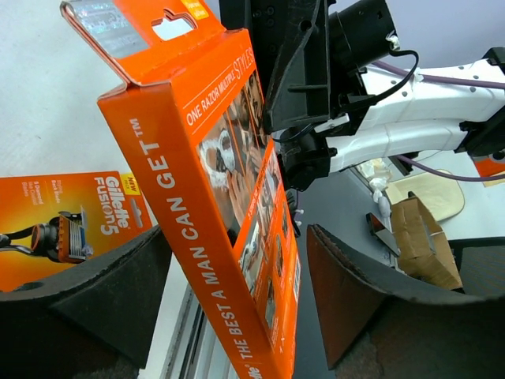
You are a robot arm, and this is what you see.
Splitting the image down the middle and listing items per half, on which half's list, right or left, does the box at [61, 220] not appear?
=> Right
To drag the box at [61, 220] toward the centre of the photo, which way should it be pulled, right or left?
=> Right
